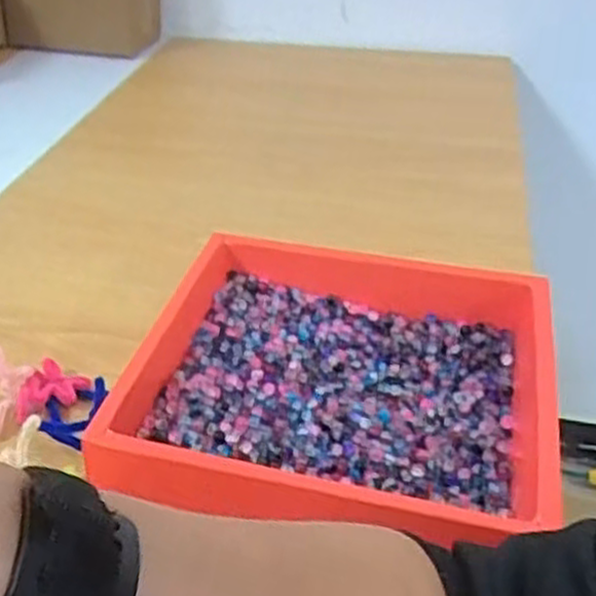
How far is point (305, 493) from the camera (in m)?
0.458
